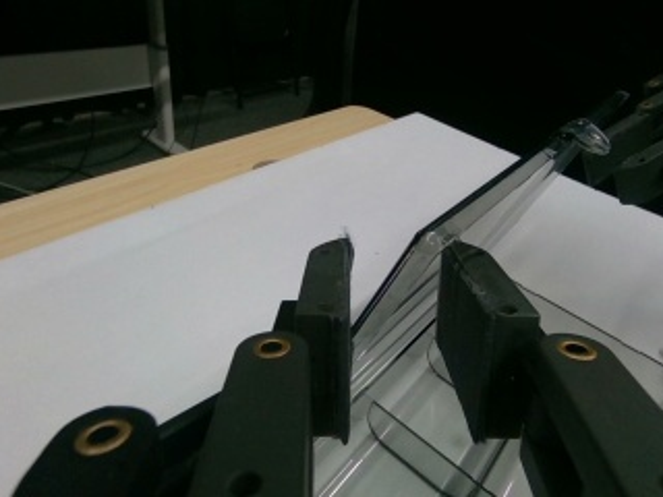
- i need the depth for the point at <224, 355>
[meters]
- 0.258 meters.
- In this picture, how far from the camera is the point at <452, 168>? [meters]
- 0.486 meters.
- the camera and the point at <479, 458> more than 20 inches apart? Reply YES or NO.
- NO.
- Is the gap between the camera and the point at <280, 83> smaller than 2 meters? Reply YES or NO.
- NO.
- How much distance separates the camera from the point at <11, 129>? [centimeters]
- 171.9 centimeters.
